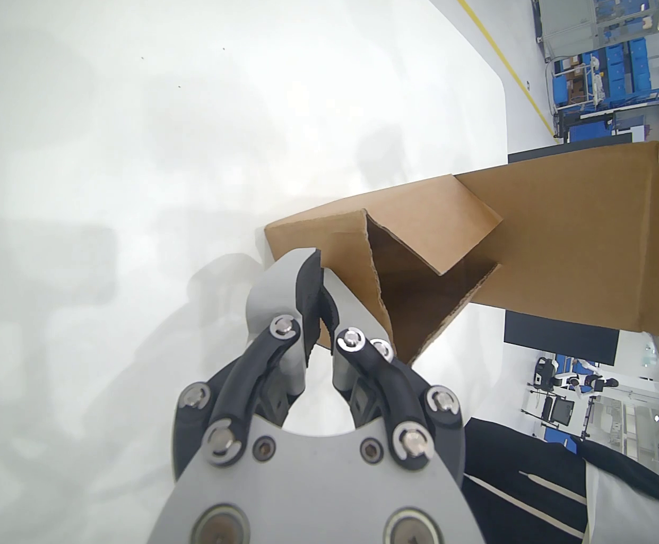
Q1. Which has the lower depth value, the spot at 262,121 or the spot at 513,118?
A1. The spot at 262,121

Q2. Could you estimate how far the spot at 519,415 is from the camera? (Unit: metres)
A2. 4.299 m

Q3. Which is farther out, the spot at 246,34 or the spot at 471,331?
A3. The spot at 471,331

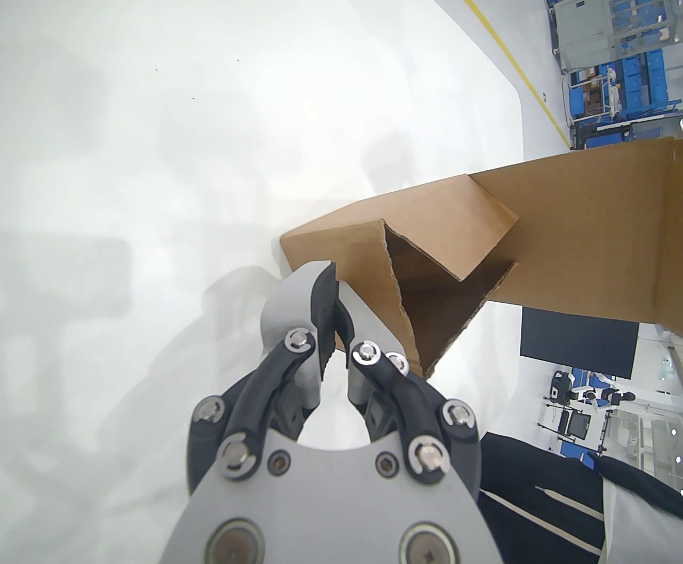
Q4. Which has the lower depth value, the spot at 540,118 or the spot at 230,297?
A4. The spot at 230,297

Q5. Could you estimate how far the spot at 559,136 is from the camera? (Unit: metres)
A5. 3.935 m

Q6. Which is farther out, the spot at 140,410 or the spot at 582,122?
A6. The spot at 582,122

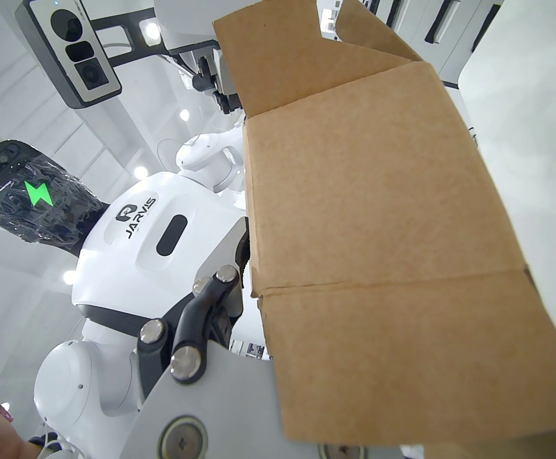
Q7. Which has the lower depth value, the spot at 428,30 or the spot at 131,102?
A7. The spot at 428,30

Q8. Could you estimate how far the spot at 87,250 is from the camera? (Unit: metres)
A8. 0.332 m

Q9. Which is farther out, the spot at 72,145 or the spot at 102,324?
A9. The spot at 72,145

